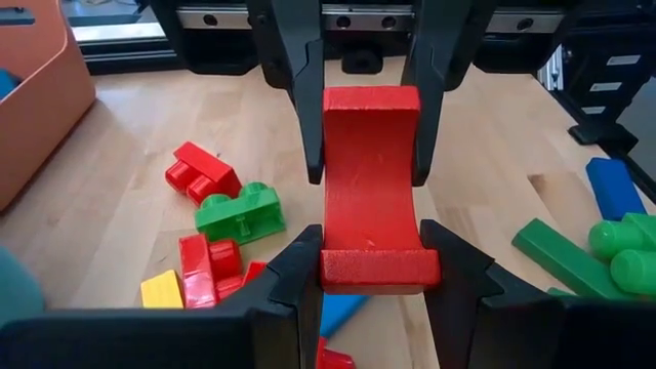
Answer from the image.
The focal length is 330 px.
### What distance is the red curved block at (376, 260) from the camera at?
82mm

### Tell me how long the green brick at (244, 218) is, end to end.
62mm

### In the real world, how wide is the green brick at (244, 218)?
36mm

